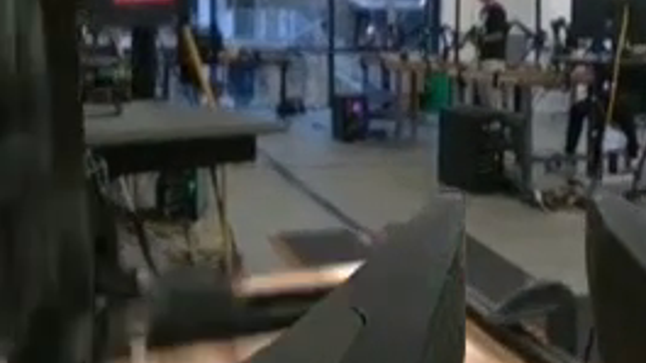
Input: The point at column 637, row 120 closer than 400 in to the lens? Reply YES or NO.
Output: YES
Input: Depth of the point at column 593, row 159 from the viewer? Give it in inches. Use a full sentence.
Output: The distance from the camera to the point at column 593, row 159 is 181.2 in.
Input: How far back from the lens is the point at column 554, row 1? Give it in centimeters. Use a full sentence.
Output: The point at column 554, row 1 sits 533.8 cm from the camera.
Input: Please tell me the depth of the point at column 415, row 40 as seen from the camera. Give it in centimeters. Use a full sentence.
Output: The point at column 415, row 40 is at a depth of 570.8 cm.
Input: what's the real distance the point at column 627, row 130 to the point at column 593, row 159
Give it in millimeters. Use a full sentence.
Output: Measured point to point, the point at column 627, row 130 and the point at column 593, row 159 are 271 mm apart.
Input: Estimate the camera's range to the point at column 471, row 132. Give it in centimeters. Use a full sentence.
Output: The distance between the lens and the point at column 471, row 132 is 497.4 cm.
